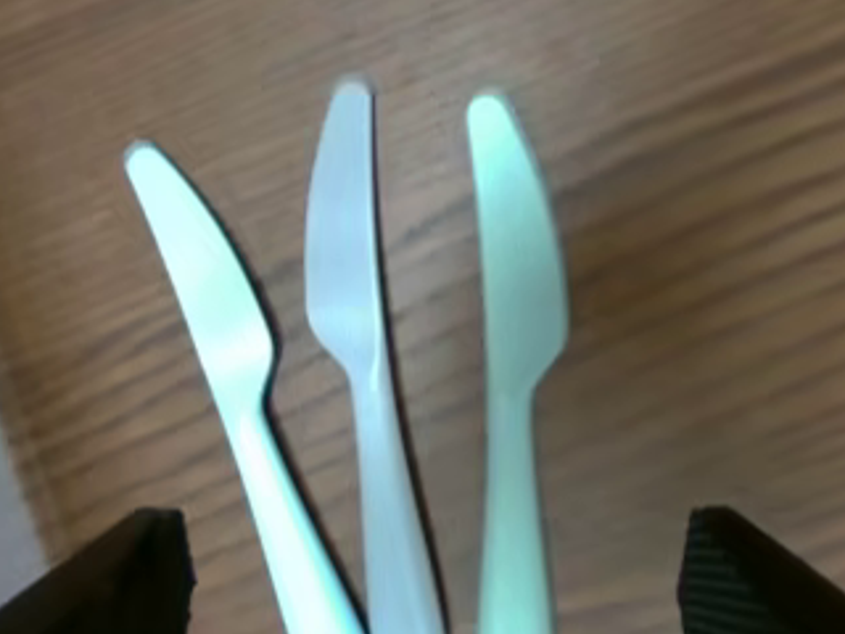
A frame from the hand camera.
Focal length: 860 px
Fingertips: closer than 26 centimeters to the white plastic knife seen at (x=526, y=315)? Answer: yes
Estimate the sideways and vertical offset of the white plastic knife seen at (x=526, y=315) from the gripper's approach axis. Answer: right by 2.8 centimeters and down by 5.0 centimeters
